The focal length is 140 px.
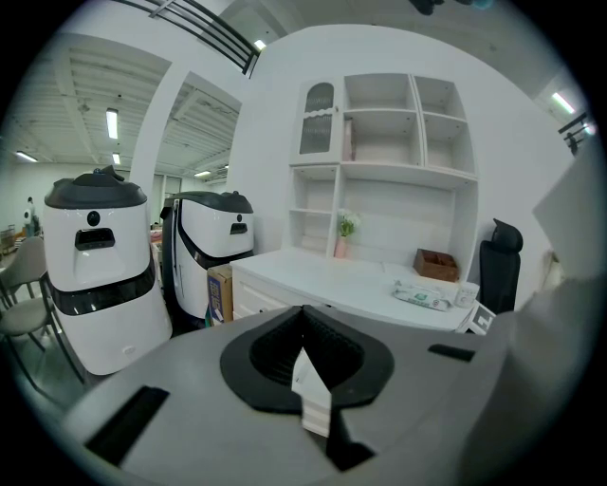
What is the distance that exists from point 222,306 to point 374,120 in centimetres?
123.3

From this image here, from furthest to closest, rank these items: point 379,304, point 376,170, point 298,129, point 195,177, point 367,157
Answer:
1. point 195,177
2. point 367,157
3. point 298,129
4. point 376,170
5. point 379,304

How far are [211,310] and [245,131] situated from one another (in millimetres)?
1630

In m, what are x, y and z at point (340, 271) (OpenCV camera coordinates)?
(0.159, 0.134, 0.584)

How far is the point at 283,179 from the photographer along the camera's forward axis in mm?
1056

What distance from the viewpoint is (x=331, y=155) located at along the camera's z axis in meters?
0.651

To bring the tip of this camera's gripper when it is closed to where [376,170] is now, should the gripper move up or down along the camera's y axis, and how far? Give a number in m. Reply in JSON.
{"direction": "up", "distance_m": 0.410}

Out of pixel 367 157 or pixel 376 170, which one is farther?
pixel 367 157

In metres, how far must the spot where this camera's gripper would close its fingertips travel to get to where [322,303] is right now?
0.294

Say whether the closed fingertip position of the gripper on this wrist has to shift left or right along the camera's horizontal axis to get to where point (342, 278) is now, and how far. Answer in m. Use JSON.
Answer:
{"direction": "right", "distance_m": 0.144}

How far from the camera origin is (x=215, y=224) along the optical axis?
0.763m

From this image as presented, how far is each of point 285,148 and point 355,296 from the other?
1135mm

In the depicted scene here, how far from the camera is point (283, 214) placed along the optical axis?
1090 mm

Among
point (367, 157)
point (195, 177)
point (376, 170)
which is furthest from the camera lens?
point (195, 177)

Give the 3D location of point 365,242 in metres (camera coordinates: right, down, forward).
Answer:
(0.397, 0.014, 0.852)

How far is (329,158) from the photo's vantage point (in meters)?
0.657

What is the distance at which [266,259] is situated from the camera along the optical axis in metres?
0.637

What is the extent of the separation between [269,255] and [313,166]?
52.2cm

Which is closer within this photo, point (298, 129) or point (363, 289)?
point (363, 289)

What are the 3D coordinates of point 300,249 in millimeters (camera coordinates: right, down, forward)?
(-14, 57, 919)

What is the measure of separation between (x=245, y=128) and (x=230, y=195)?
3.189 ft

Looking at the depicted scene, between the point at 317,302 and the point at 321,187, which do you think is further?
the point at 321,187

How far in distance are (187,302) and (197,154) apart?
407.7cm

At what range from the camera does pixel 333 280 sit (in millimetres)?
489

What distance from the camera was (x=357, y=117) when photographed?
61.4cm

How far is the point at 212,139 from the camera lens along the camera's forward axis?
2.354 metres

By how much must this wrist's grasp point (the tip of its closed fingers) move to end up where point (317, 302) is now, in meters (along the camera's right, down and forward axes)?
(0.034, 0.122, 0.273)
